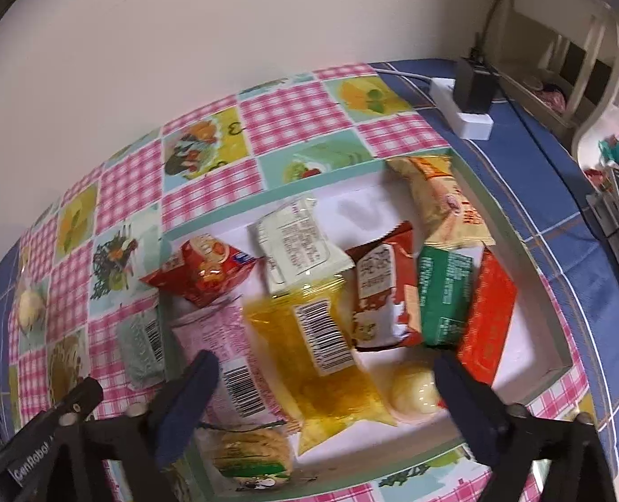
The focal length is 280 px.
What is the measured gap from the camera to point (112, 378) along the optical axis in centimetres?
19.9

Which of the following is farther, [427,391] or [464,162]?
[464,162]

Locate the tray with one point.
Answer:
(555, 364)

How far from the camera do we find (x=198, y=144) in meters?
0.325

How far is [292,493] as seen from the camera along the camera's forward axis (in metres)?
0.122

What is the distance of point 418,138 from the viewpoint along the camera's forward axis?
0.284m

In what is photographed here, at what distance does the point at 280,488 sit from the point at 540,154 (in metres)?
0.457

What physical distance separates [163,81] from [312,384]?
0.434 metres

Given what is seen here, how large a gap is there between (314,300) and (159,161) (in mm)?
303

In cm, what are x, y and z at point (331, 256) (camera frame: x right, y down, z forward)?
(1.6, 0.4, 20.0)

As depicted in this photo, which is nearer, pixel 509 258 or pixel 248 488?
pixel 248 488

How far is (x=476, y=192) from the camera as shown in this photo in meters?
0.214

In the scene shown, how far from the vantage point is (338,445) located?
15.3cm

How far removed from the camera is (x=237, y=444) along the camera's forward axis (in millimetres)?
125

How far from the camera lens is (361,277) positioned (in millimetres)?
186

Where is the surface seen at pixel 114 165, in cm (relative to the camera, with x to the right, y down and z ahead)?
(-30.9, -14.2, 34.3)

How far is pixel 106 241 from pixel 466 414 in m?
0.385

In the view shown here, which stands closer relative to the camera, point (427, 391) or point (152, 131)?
point (427, 391)
